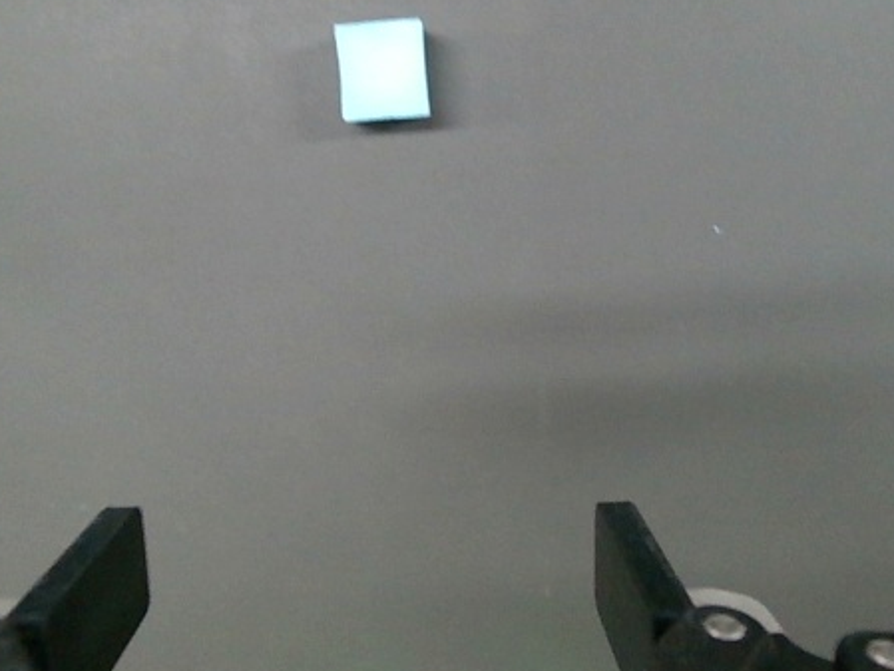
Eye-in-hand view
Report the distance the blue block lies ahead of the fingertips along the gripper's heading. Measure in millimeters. Roughly 361mm
